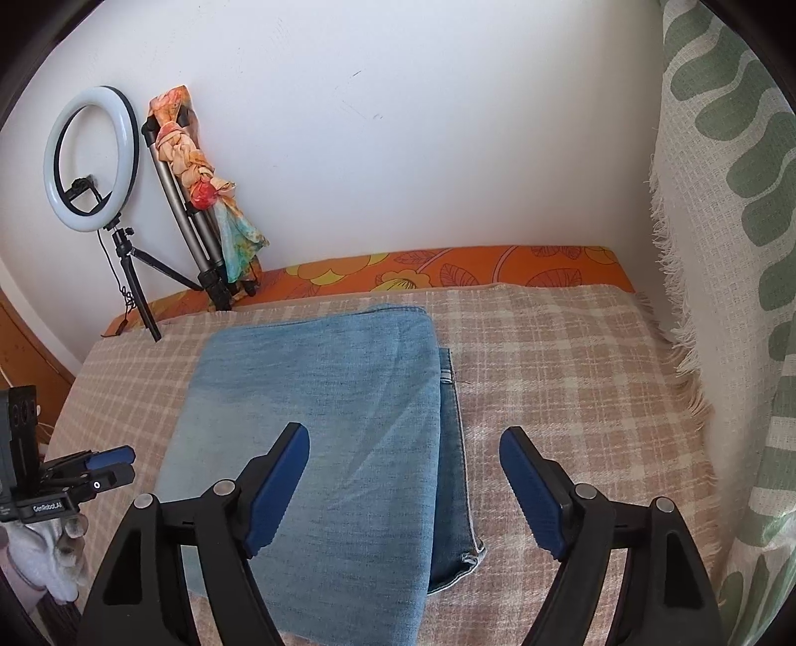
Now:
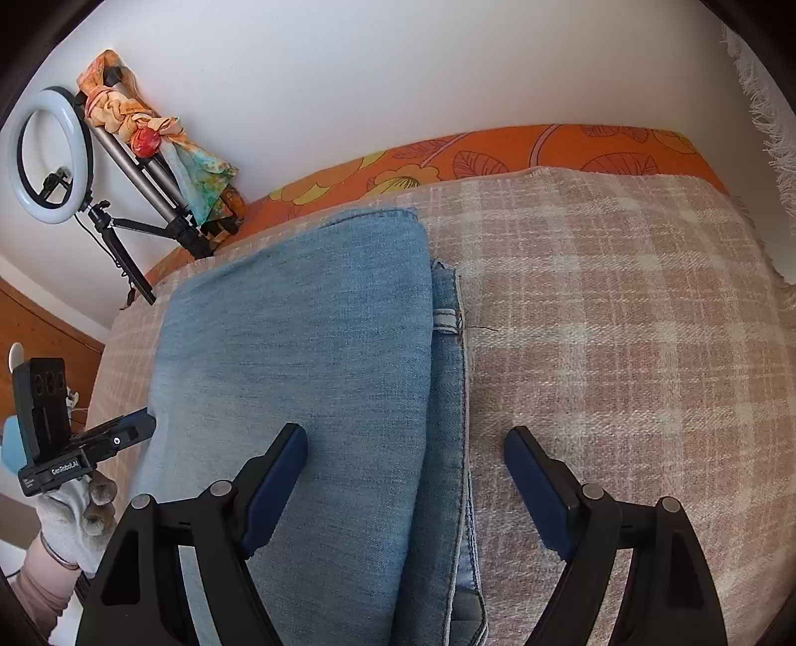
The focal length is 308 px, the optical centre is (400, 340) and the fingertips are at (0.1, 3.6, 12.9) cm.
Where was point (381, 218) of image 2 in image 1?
[407, 312]
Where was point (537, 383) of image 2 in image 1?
[494, 411]
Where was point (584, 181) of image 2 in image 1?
[527, 294]
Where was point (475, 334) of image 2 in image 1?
[458, 386]
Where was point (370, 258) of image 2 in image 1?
[404, 335]
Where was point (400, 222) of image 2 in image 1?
[419, 315]
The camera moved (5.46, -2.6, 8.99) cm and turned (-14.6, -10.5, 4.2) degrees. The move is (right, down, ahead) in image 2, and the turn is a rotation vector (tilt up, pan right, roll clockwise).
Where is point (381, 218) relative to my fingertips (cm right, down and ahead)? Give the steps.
Same point in image 1: (407, 312)
Lens distortion: small
With the camera's turn undone = (407, 312) rotated by (14.6, 10.5, -4.2) degrees = (461, 225)
Shift in x = 461 - 381 = 80 px
Pixels from centre = 461 - 400 = 61 px
Depth = (focal length * move right - pixels from centre * move ahead) / shift = (308 * 5.46 - 61 * 8.99) / 80 = (1681.68 - 548.39) / 80 = 1133.29 / 80 = 14.2 cm
Right of the camera: about -0.9 cm
Down from the camera: about -5.9 cm
From the fingertips = (right, down, depth) - fingertips = (-0.9, -5.9, 14.2) - (0.1, 3.6, 12.9) = (-1.0, -9.5, 1.3) cm
Between the fingers? no
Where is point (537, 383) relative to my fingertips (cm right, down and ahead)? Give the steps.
Same point in image 1: (494, 411)
Lens distortion: small
With the camera's turn undone = (494, 411) rotated by (14.6, 10.5, -4.2) degrees = (560, 324)
Shift in y = 324 - 383 = -59 px
Pixels from centre = 324 - 340 = -16 px
Depth = (focal length * move down - pixels from centre * move ahead) / shift = (308 * (-2.6) - (-16) * 8.99) / (-59) = (-800.8 - (-143.84)) / (-59) = -656.96 / (-59) = 11.1 cm
Right of the camera: about 5.3 cm
Down from the camera: about 1.7 cm
From the fingertips = (right, down, depth) - fingertips = (5.3, 1.7, 11.1) - (0.1, 3.6, 12.9) = (5.2, -1.9, -1.8) cm
Between the fingers? no
